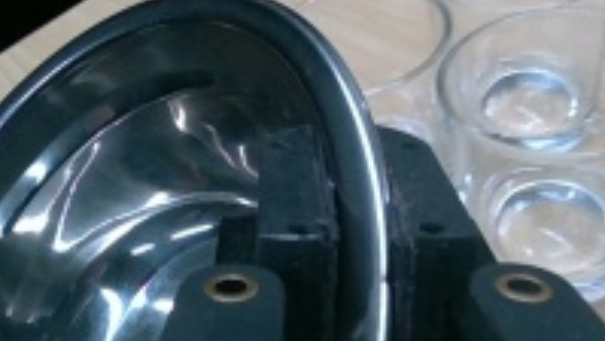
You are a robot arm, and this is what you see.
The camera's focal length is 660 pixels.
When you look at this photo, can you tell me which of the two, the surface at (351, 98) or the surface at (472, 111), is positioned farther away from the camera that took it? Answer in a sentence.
The surface at (472, 111) is farther.
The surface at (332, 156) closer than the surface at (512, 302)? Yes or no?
no
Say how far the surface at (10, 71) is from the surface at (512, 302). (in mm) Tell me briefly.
approx 467 millimetres
